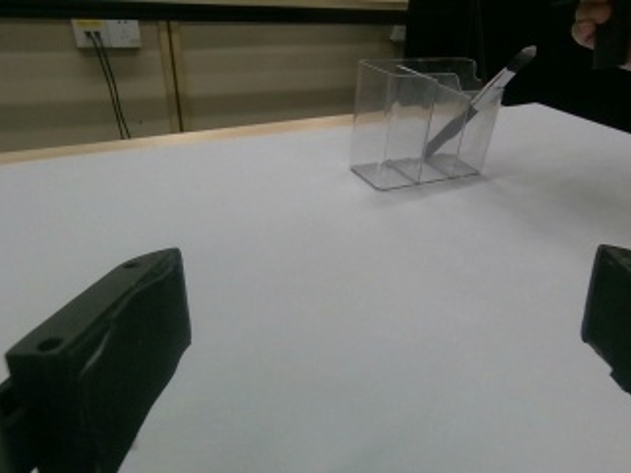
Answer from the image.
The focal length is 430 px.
Input: Would cropping away the left half of this picture keep the wall socket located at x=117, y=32 in view?
Output: No.
Input: For the longest reach from an image edge to the organizer located at x=415, y=95, should the arm enter from the right or left edge?
Output: Left.
